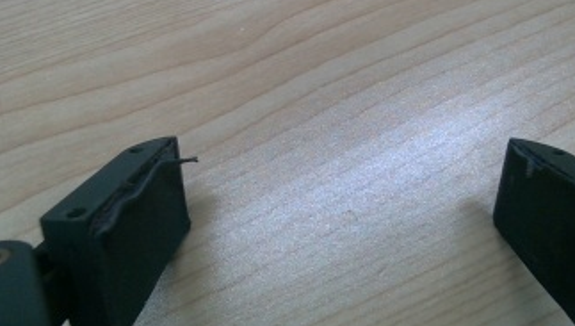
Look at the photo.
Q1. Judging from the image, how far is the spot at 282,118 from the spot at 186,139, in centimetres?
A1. 3.1 centimetres

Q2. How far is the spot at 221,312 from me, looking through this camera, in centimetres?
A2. 10.2 centimetres

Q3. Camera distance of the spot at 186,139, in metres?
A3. 0.124 metres

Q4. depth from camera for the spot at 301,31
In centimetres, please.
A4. 13.9 centimetres

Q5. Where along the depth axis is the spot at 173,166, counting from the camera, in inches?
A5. 3.6 inches

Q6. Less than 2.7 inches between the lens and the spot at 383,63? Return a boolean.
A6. false

